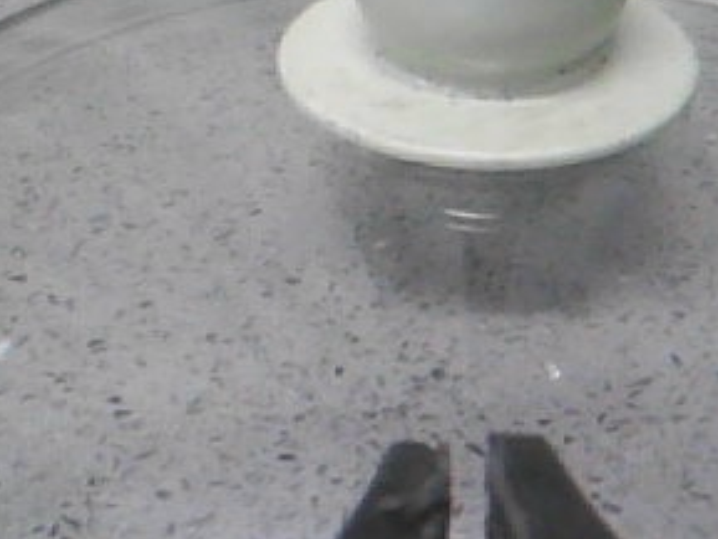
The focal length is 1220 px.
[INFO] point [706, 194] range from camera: 9.2 in
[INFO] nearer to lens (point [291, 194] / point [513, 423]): point [513, 423]
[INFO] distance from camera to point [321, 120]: 7.4 in
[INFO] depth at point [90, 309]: 8.4 in
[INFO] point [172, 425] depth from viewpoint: 7.4 in
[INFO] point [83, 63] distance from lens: 11.2 in
